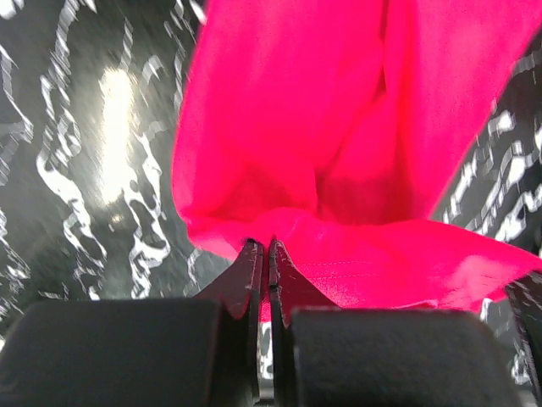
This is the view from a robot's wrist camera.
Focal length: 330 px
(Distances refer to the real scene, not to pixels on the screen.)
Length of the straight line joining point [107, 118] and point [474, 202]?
305 millimetres

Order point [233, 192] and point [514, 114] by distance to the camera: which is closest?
Point [233, 192]

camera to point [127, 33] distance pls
201 millimetres

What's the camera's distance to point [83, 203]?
235 millimetres

